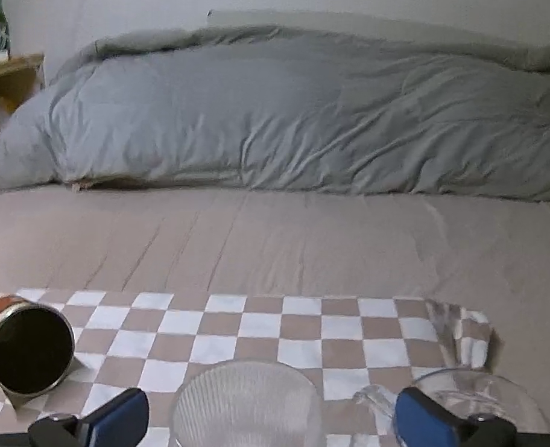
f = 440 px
Tell me the distance from the viewpoint to the surface at (x=98, y=186). I need it in m.
1.008 m.
Tell me the distance from the viewpoint to the surface at (x=211, y=317). I need it in m.
0.439 m.
Tell me the distance from the viewpoint to the surface at (x=265, y=124). I need it in m.
0.995 m.
Tell me the distance from the viewpoint to the surface at (x=199, y=11). I need it in m.
1.237 m.
